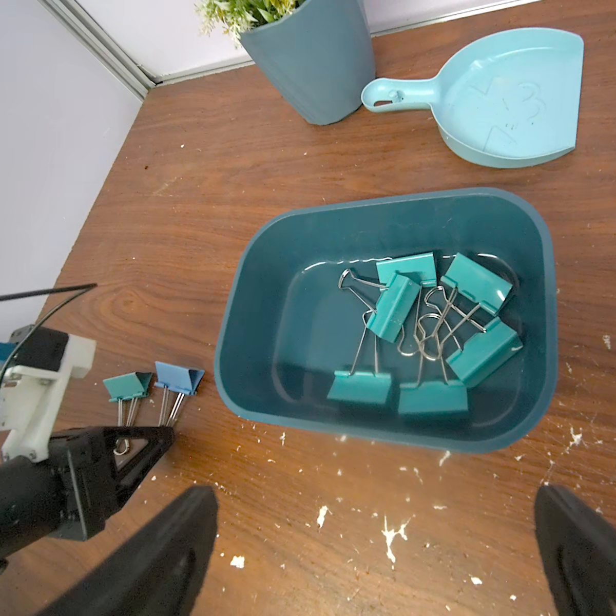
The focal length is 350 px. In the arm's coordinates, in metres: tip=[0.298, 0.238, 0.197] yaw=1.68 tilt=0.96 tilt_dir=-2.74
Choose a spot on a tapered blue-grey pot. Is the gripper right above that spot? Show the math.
Tapered blue-grey pot: pixel (312, 50)
Going straight down, the gripper lands at: (451, 493)
Error right in the picture: about -0.078 m
Error up in the picture: about 0.357 m
Picture right, in the arm's axes = (cos(yaw), sin(yaw)) = (cos(1.68), sin(1.68)) = (-0.109, 0.994)
Picture up, in the arm's axes = (-sin(yaw), cos(yaw)) = (-0.994, -0.109)
Move = error right * picture right + error up * picture up = -0.078 * (-0.109, 0.994) + 0.357 * (-0.994, -0.109) = (-0.346, -0.116) m
Target = tip + move = (0.298, 0.238) + (-0.346, -0.116) = (-0.048, 0.122) m
Length of the move = sqrt((-0.346)^2 + (-0.116)^2) = 0.365 m
Lined up (within 0.02 m)? 0.365 >= 0.02, so no
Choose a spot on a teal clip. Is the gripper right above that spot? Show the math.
Teal clip: pixel (490, 347)
Going straight down, the gripper lands at: (451, 493)
Error right in the picture: about 0.041 m
Error up in the picture: about 0.093 m
Picture right, in the arm's axes = (cos(yaw), sin(yaw)) = (cos(1.68), sin(1.68)) = (-0.109, 0.994)
Picture up, in the arm's axes = (-sin(yaw), cos(yaw)) = (-0.994, -0.109)
Move = error right * picture right + error up * picture up = 0.041 * (-0.109, 0.994) + 0.093 * (-0.994, -0.109) = (-0.097, 0.031) m
Target = tip + move = (0.298, 0.238) + (-0.097, 0.031) = (0.201, 0.269) m
Length of the move = sqrt((-0.097)^2 + 0.031^2) = 0.102 m
Lined up (within 0.02 m)? 0.102 >= 0.02, so no
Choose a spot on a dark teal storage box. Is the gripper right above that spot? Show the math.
Dark teal storage box: pixel (291, 324)
Going straight down, the gripper lands at: (451, 493)
Error right in the picture: about -0.139 m
Error up in the picture: about 0.139 m
Picture right, in the arm's axes = (cos(yaw), sin(yaw)) = (cos(1.68), sin(1.68)) = (-0.109, 0.994)
Picture up, in the arm's axes = (-sin(yaw), cos(yaw)) = (-0.994, -0.109)
Move = error right * picture right + error up * picture up = -0.139 * (-0.109, 0.994) + 0.139 * (-0.994, -0.109) = (-0.123, -0.153) m
Target = tip + move = (0.298, 0.238) + (-0.123, -0.153) = (0.175, 0.085) m
Length of the move = sqrt((-0.123)^2 + (-0.153)^2) = 0.196 m
Lined up (within 0.02 m)? 0.196 >= 0.02, so no
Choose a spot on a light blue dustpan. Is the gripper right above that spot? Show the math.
Light blue dustpan: pixel (500, 97)
Going straight down, the gripper lands at: (451, 493)
Error right in the picture: about 0.084 m
Error up in the picture: about 0.330 m
Picture right, in the arm's axes = (cos(yaw), sin(yaw)) = (cos(1.68), sin(1.68)) = (-0.109, 0.994)
Picture up, in the arm's axes = (-sin(yaw), cos(yaw)) = (-0.994, -0.109)
Move = error right * picture right + error up * picture up = 0.084 * (-0.109, 0.994) + 0.330 * (-0.994, -0.109) = (-0.337, 0.048) m
Target = tip + move = (0.298, 0.238) + (-0.337, 0.048) = (-0.039, 0.286) m
Length of the move = sqrt((-0.337)^2 + 0.048^2) = 0.340 m
Lined up (within 0.02 m)? 0.340 >= 0.02, so no
